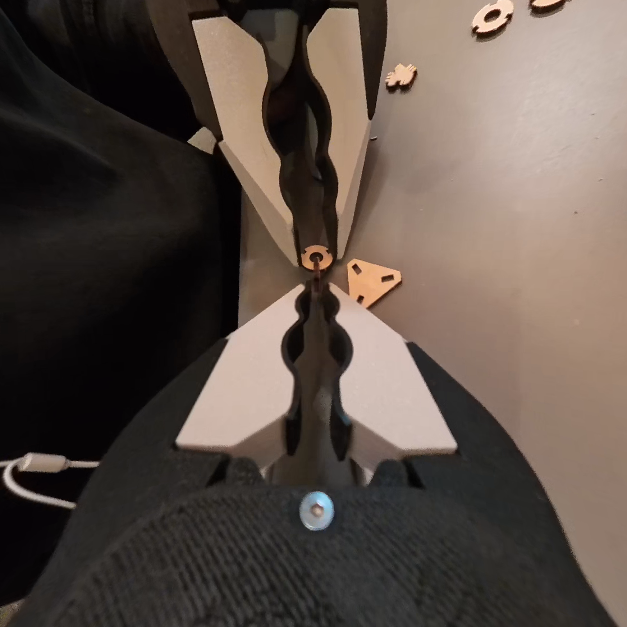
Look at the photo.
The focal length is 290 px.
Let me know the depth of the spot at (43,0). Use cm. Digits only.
21.1
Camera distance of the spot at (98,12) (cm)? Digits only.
20.7
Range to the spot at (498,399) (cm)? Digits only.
10.9
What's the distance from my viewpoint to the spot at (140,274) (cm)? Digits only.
15.3
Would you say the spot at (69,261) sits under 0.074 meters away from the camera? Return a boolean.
False
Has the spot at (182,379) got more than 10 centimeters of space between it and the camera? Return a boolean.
False
